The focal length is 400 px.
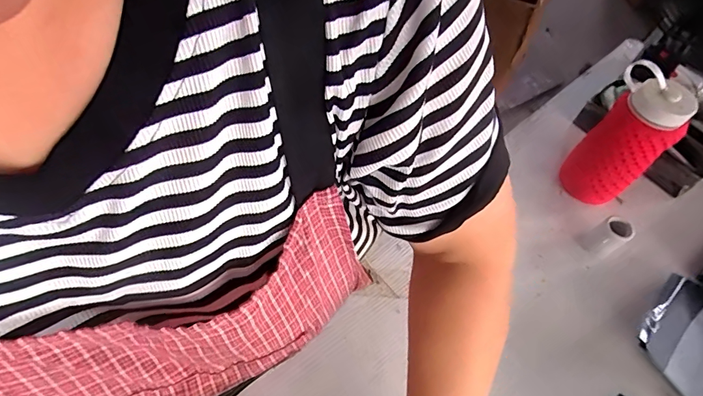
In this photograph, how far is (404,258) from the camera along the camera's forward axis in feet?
1.966

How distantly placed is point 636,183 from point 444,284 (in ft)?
1.908

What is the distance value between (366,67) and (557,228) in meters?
0.576

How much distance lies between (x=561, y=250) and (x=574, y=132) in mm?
272

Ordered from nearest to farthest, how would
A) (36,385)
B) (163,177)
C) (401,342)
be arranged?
(163,177) < (36,385) < (401,342)

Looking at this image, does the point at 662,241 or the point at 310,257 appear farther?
the point at 662,241

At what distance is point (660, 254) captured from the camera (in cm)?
63.3

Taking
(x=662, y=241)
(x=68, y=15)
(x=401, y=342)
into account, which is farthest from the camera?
(x=662, y=241)

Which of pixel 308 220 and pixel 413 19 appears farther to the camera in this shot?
pixel 308 220

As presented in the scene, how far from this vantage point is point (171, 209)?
7.56 inches

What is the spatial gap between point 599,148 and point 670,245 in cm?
20.3

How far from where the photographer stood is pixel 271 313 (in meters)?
0.243

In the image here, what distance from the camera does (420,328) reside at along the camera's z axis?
13.27 inches

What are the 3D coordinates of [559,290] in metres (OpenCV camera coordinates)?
(0.311, 0.138, 0.593)

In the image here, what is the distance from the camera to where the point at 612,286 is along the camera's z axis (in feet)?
1.910

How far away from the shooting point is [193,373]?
0.265m

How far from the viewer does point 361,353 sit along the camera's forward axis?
53.5cm

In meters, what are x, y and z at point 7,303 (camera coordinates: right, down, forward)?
(-0.168, 0.052, 0.194)

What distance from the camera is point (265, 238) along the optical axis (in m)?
0.228

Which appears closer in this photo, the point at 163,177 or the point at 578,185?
the point at 163,177

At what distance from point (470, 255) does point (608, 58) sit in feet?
3.003

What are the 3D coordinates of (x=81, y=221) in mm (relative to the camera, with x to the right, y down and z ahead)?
(-124, 11, 182)

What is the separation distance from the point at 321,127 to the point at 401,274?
1.390 feet
